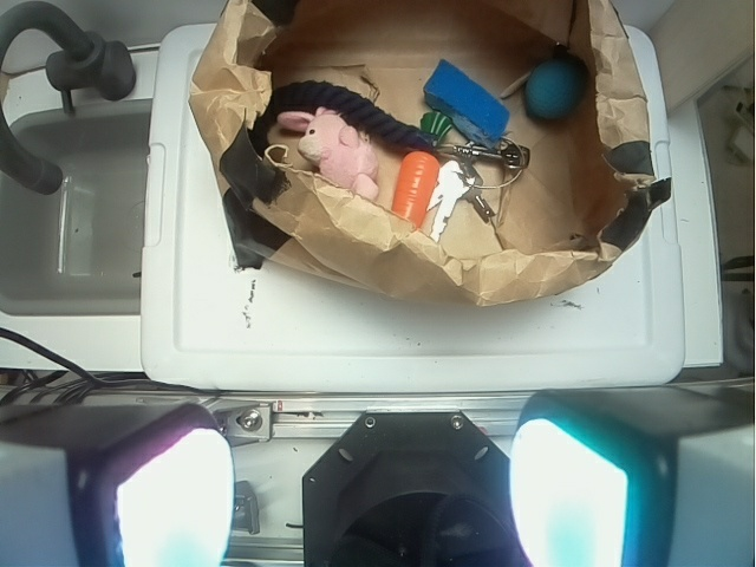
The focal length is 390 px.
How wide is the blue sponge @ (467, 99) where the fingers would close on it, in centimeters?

3

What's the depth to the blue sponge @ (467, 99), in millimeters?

279

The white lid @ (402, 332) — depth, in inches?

11

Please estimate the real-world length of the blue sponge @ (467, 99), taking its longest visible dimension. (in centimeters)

7

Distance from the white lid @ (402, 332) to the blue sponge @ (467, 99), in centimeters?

18

